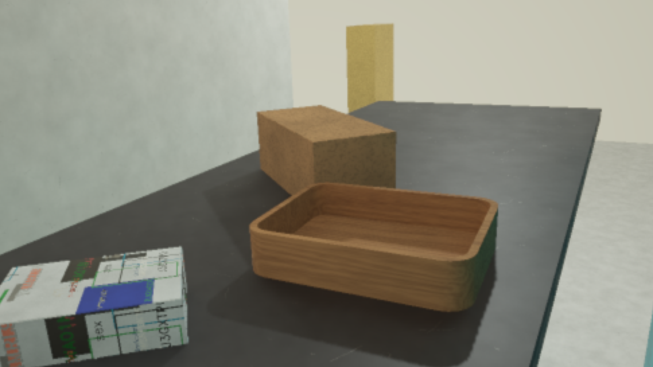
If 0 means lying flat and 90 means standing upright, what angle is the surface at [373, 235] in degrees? 0
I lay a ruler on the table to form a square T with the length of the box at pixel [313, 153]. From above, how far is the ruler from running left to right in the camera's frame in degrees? 22
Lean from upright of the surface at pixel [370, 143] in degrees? 1
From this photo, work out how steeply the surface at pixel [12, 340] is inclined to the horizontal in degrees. 90
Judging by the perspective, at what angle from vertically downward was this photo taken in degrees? 73
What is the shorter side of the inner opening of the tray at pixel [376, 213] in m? 0.16
